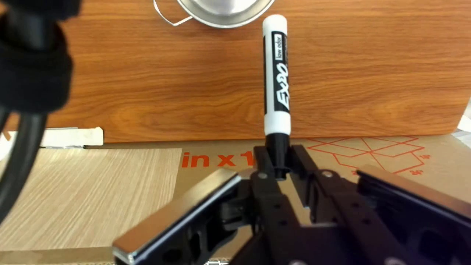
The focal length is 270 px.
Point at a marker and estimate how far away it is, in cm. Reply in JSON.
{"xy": [277, 114], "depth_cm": 16.8}
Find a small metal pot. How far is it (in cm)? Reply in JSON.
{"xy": [225, 14], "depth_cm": 28.9}
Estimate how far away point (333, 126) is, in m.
0.368
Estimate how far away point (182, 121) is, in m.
0.355
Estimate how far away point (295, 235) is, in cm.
8.1
